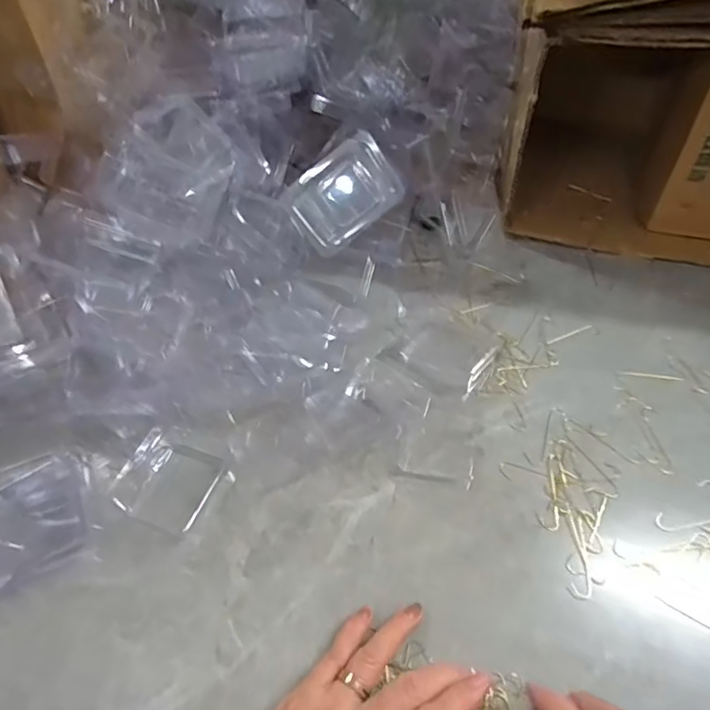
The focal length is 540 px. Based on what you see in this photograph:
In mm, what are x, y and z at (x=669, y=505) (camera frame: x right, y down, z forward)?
(238, 114, 410)

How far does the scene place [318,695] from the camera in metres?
0.304

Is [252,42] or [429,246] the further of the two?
[429,246]

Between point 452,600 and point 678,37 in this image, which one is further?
point 678,37

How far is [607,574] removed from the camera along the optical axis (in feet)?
1.225

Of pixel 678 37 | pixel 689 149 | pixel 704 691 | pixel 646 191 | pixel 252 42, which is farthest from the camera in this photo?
pixel 646 191

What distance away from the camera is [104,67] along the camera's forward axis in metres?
0.461

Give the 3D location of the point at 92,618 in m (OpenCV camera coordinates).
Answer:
(-0.171, 0.172, 0.353)

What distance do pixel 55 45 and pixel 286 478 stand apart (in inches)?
15.90

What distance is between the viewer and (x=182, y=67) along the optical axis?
0.517m

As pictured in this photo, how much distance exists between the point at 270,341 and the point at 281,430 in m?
0.078

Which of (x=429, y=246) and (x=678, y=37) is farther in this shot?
(x=429, y=246)

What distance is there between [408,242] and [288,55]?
221mm

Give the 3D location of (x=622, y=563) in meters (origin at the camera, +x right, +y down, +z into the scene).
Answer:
(0.187, 0.145, 0.379)

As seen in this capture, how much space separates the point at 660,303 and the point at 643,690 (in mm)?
383

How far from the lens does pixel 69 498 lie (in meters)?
0.391

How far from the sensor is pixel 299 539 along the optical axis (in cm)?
38.6

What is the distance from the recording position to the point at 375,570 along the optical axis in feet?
1.223

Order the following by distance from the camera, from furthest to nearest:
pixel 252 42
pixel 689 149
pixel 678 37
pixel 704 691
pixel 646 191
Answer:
pixel 646 191 > pixel 689 149 > pixel 252 42 > pixel 678 37 > pixel 704 691

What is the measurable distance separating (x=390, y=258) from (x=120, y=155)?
27.4cm

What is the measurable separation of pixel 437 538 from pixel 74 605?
24.9 centimetres

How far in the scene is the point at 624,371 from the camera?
1.625 ft

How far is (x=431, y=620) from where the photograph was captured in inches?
13.93
